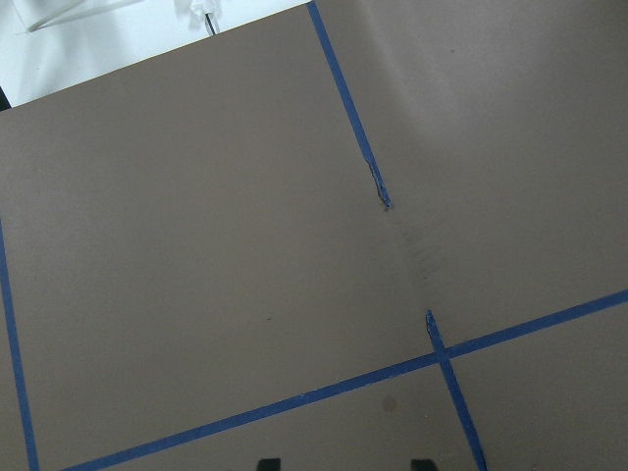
Q: Does the point at 130,233 lie farther from the camera than the point at 401,431? (Y/N)
A: Y
Q: Guess how far the point at 585,105 is from the lens.
A: 449 mm
Q: From the point at 585,105, how far is the point at 136,340?
A: 500 mm
Q: Would the point at 113,187 be farther from the viewpoint than the point at 589,307? (Y/N)
A: Y
Q: Estimate the camera's range to the point at 136,340.
A: 452 mm
Q: Give the depth of the point at 549,347 relative to the camera.
A: 407 mm
Q: Taking depth into account, what's the distance between the point at 130,233 and the point at 113,187?
A: 55 mm
Q: Compute the norm of the vector from the point at 589,307 to the point at 401,431.
A: 202 mm
